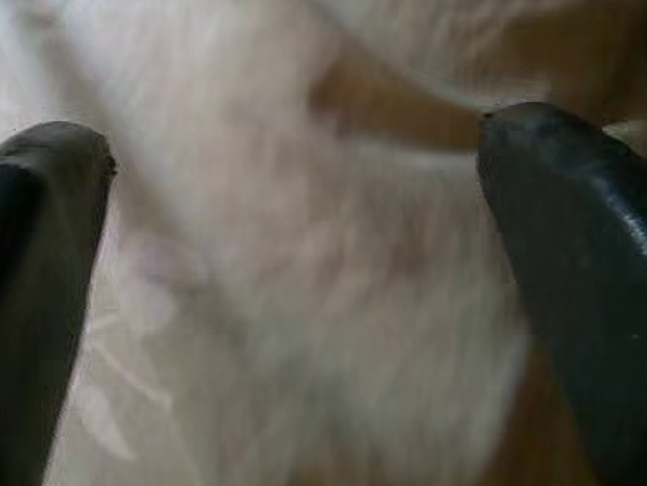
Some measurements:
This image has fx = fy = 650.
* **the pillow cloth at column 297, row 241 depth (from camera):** 14 cm.
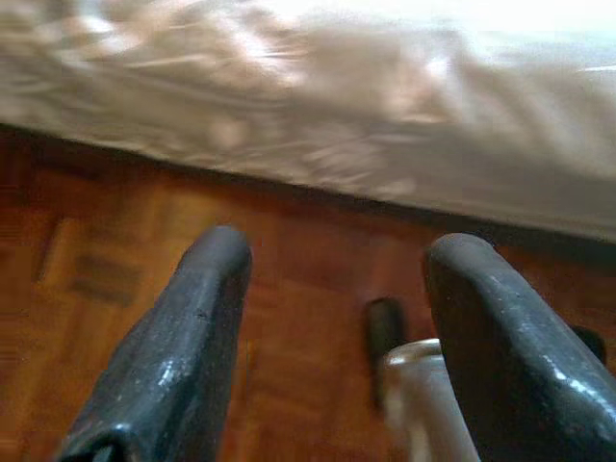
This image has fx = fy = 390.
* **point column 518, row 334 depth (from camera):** 6 cm.
